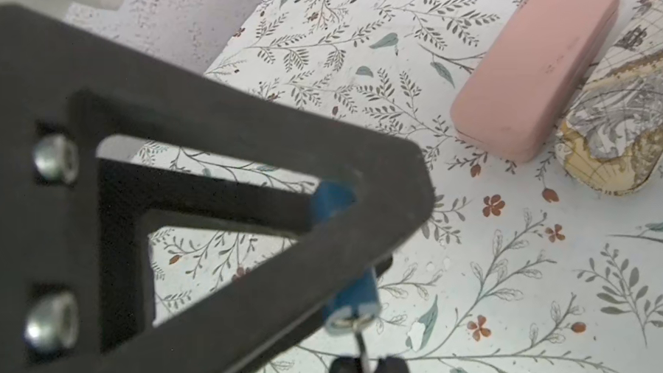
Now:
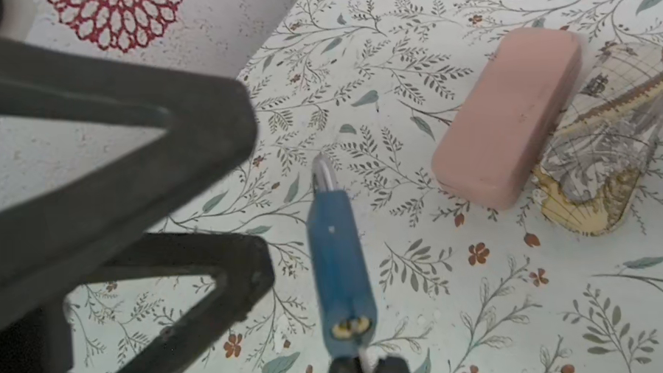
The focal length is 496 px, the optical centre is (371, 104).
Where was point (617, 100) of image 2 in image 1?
[655, 55]
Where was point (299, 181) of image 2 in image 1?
hidden
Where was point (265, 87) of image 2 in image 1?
[282, 24]
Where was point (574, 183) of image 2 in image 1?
[601, 139]
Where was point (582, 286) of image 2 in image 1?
[600, 245]
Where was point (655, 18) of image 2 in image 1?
out of view
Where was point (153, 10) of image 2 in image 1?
out of view
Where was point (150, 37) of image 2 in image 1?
out of view
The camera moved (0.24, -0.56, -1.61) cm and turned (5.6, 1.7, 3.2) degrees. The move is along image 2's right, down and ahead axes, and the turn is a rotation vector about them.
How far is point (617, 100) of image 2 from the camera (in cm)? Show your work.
Match in image 1: (655, 55)
Lens distortion: small
Corrected for the turn = (655, 55) rotated by (-5.6, -1.7, -3.2) degrees = (632, 89)
Disparity in x = 632 − 617 = 15 px
Pixels from centre = 632 − 371 = 261 px
Depth = (focal length × move right − pixels from centre × move ahead) ÷ disparity = (496 × 0.24 − 261 × (-1.61)) ÷ 15 = (119.04 − (-420.21)) ÷ 15 = 539.25 ÷ 15 = 36.0 cm
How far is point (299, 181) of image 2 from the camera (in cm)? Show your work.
Match in image 1: hidden, so can't triangulate
Depth ≈ 48.6 cm
